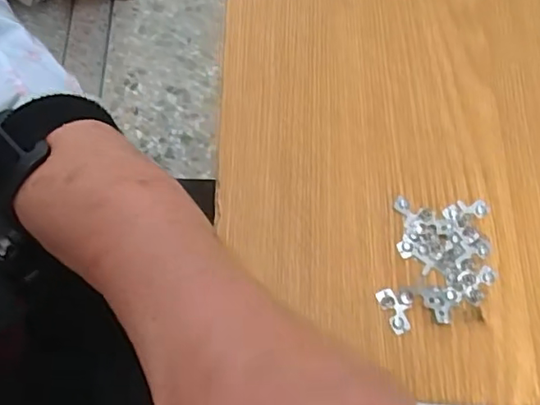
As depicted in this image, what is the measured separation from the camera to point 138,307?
187mm

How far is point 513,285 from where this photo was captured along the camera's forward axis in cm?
28.5

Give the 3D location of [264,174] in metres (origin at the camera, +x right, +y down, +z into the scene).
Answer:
(-0.003, -0.015, 0.303)

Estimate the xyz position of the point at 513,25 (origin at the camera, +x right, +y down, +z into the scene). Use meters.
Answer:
(0.145, -0.105, 0.335)

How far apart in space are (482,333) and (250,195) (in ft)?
0.42

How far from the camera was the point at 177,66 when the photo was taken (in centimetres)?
122.7

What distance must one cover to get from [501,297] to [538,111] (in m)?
0.11

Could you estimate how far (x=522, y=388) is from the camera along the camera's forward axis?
10.68 inches

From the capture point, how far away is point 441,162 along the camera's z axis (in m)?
0.30

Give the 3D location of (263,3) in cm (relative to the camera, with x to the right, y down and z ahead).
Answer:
(-0.4, -11.8, 33.3)

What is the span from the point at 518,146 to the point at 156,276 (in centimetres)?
21.6

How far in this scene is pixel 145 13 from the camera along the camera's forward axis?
1.29m

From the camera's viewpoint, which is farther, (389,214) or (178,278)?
(389,214)

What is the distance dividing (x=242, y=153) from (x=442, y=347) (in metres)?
0.14

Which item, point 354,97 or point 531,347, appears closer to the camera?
point 531,347

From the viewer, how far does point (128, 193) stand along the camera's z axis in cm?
20.9

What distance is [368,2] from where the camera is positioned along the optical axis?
33.3cm

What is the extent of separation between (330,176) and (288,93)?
0.05 meters

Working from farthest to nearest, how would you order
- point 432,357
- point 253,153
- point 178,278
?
point 253,153
point 432,357
point 178,278

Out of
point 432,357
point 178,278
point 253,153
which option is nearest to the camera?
point 178,278

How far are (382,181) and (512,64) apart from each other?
107 millimetres

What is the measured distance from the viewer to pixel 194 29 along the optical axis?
1.27 m

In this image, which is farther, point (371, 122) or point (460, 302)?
point (371, 122)
